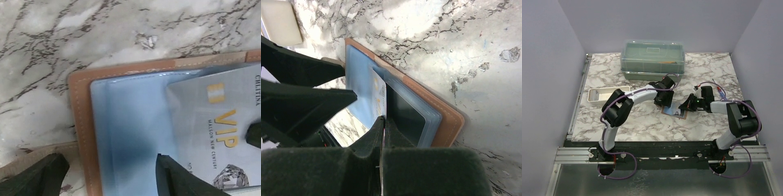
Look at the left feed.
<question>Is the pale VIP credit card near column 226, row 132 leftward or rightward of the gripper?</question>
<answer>right</answer>
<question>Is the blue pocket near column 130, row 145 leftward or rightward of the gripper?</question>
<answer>right</answer>
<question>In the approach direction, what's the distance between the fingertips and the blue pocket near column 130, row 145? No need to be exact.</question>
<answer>0.01 m</answer>
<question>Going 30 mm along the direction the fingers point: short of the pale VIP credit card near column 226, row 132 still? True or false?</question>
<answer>false</answer>
